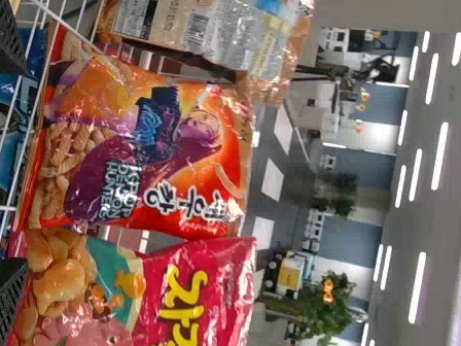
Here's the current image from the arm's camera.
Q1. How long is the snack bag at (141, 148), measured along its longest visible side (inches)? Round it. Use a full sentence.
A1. The span of the snack bag at (141, 148) along its longest direction is 8in.

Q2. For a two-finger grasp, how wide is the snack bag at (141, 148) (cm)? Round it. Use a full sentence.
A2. The breadth of the snack bag at (141, 148) is about 14cm.

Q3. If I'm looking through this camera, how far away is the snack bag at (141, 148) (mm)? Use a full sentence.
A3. The estimated depth of the snack bag at (141, 148) from the camera is 354mm.

